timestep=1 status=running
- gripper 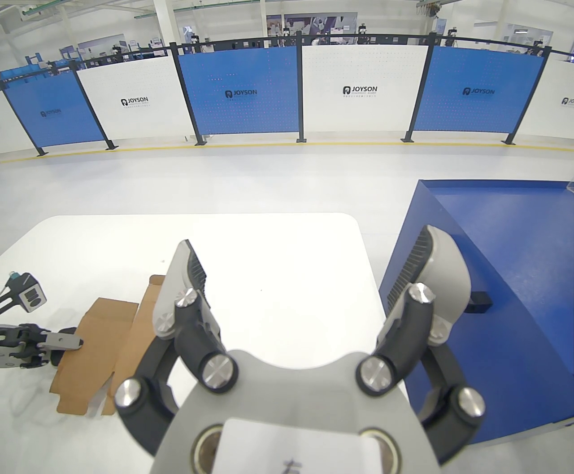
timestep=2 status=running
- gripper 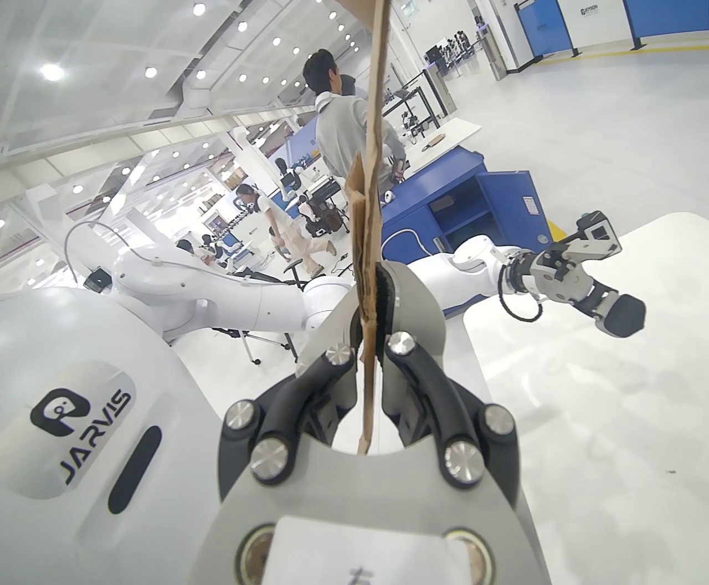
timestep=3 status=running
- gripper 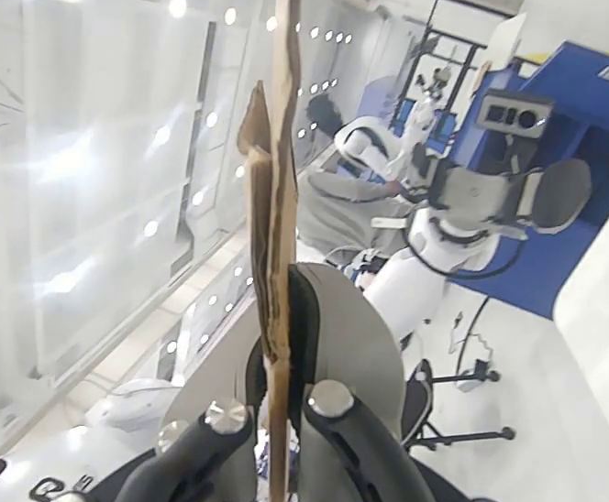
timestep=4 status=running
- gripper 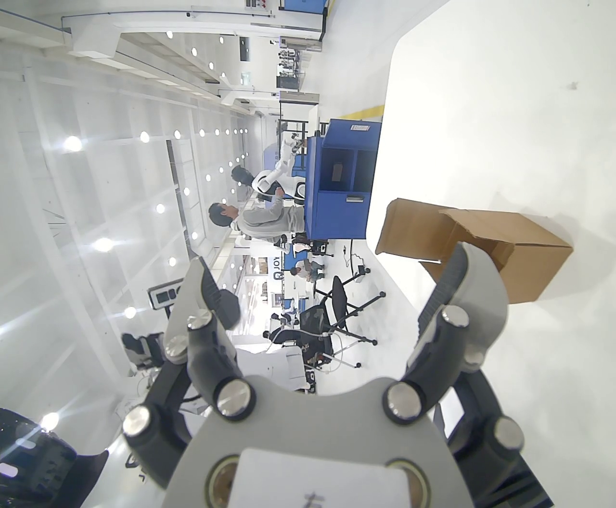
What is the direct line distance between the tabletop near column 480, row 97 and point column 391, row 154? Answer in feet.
0.9 feet
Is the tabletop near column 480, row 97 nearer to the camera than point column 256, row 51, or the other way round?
the tabletop near column 480, row 97
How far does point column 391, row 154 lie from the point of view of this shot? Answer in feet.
2.0 feet
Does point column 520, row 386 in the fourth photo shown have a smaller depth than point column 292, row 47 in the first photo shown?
yes
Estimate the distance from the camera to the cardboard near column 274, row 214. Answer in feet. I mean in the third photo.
0.3 feet
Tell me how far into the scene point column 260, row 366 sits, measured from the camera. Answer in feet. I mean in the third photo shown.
0.3 feet
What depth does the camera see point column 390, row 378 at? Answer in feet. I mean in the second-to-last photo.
0.3 feet
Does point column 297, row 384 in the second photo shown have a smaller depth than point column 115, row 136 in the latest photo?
yes
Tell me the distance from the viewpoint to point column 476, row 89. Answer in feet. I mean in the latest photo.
1.1 feet
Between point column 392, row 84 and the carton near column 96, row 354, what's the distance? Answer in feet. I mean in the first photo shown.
10.7 feet
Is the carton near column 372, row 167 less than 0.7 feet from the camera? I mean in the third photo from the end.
yes
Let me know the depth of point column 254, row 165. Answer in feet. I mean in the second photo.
19.3 feet
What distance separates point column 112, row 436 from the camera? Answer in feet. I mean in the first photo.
0.8 feet
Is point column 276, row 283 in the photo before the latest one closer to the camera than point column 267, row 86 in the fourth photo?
yes
